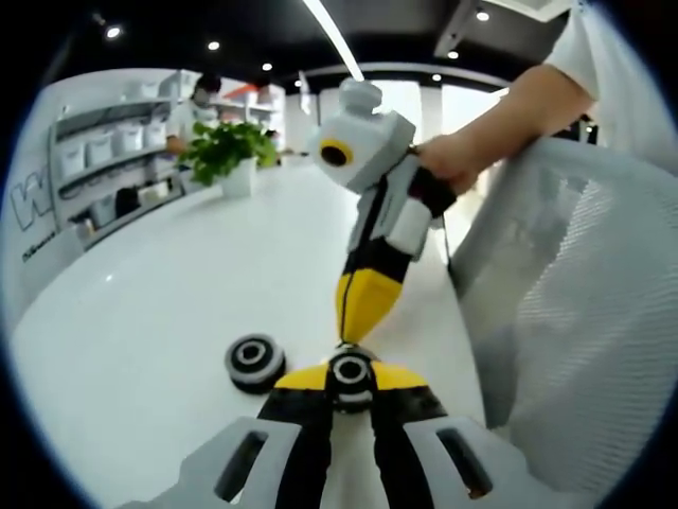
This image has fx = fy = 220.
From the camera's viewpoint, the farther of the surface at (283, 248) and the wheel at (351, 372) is the surface at (283, 248).
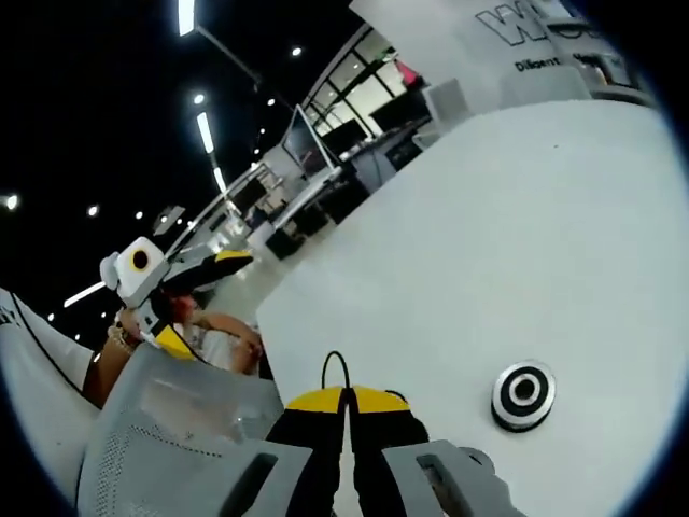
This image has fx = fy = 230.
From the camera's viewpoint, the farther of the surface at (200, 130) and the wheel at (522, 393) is the surface at (200, 130).
